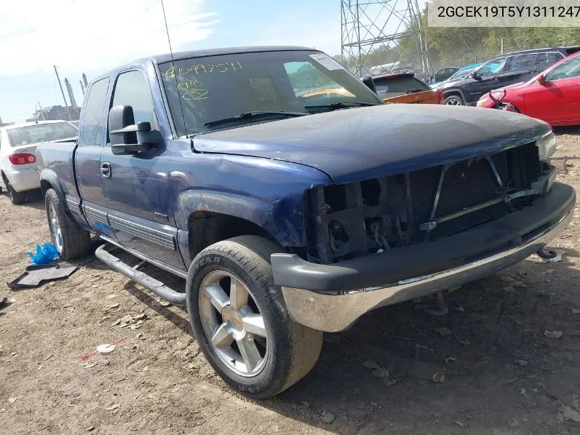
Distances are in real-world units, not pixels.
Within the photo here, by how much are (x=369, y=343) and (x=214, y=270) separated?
1.13m

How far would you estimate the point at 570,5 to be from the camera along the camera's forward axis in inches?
967

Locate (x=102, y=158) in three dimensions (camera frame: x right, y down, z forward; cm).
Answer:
(-147, -47, 387)

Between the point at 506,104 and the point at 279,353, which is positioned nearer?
the point at 279,353

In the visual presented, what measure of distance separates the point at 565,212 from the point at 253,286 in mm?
1752

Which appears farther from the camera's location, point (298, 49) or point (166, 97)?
point (298, 49)

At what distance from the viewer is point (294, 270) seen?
2163mm

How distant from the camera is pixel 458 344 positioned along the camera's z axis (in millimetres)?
2961

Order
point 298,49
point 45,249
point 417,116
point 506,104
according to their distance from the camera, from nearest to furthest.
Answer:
point 417,116 → point 298,49 → point 45,249 → point 506,104

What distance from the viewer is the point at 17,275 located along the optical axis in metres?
5.61

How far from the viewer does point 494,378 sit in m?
2.59

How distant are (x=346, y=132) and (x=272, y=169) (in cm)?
47

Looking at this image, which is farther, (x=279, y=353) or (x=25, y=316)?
(x=25, y=316)

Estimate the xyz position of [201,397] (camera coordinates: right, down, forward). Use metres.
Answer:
(-0.50, 1.02, 2.80)

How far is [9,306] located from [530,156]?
15.1ft

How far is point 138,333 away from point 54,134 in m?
7.69

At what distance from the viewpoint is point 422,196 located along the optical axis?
242 cm

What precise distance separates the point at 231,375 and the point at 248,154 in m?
1.23

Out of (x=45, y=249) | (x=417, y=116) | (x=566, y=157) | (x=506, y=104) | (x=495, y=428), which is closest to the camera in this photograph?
(x=495, y=428)

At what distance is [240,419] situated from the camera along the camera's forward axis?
2550 mm

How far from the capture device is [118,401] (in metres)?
2.89

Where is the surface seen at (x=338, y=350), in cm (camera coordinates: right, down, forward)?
(30, 83, 305)

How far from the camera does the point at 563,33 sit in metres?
24.6
